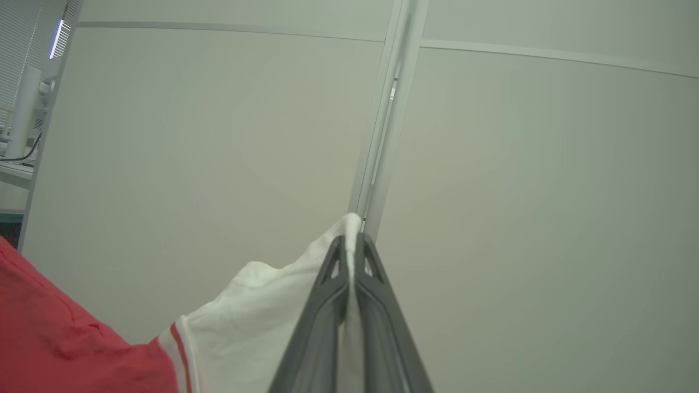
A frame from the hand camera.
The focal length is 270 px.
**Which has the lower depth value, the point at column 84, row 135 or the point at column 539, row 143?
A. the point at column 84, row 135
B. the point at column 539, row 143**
B

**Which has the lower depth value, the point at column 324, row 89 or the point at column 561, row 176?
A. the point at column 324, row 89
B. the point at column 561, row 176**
B

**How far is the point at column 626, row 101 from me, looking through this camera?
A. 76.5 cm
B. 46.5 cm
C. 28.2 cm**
B

